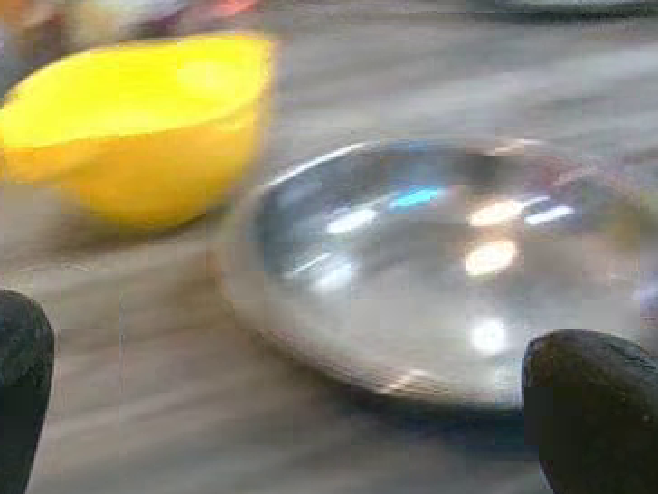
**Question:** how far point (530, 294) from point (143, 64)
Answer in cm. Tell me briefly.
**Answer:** Taking depth into account, point (530, 294) and point (143, 64) are 20.0 centimetres apart.

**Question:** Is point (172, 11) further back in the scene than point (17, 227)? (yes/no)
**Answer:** Yes

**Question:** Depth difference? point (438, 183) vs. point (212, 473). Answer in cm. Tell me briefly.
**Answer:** In this image, point (438, 183) is behind point (212, 473) by roughly 9.8 centimetres.

